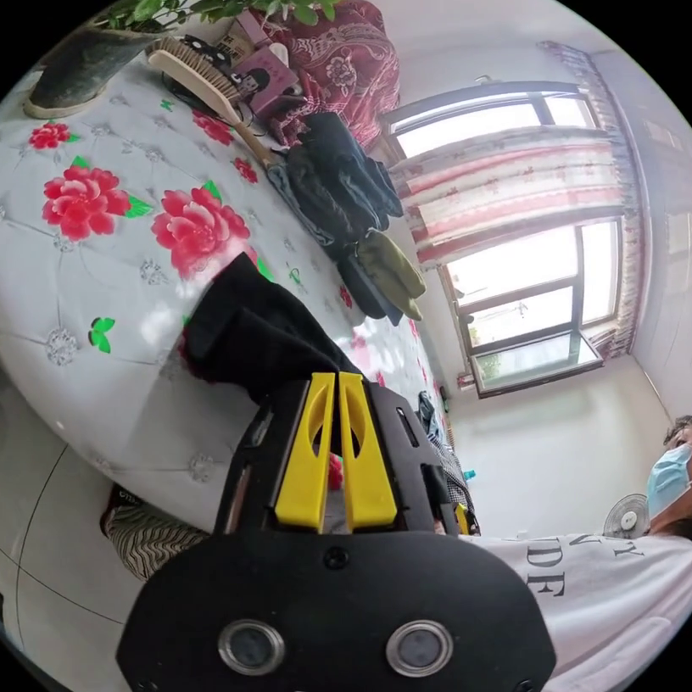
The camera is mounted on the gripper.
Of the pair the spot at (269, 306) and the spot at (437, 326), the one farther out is the spot at (437, 326).
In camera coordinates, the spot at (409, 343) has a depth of 170 cm.
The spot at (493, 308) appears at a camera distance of 242 cm.
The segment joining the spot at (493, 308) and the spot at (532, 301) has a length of 48 cm.
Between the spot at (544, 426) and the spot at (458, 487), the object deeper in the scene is the spot at (544, 426).
